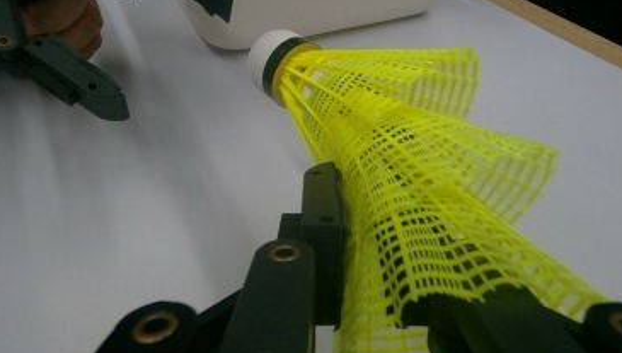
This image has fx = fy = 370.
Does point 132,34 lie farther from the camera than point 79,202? Yes
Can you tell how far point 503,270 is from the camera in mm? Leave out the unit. 63
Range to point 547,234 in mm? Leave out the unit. 200
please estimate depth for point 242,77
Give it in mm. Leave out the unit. 287
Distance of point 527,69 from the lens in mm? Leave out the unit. 316
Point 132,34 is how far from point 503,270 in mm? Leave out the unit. 342
